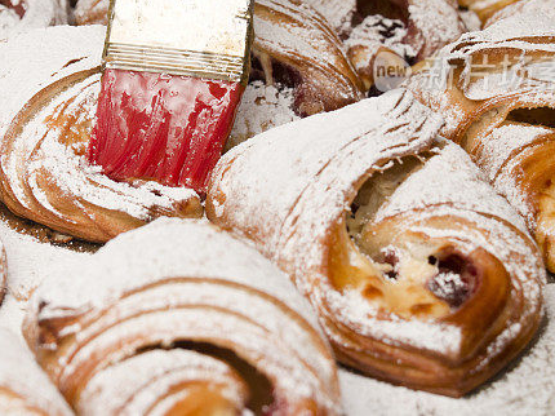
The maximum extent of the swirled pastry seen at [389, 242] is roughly 10.9 centimeters.
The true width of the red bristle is 4.9 centimeters.
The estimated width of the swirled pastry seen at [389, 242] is 7.3 centimeters.
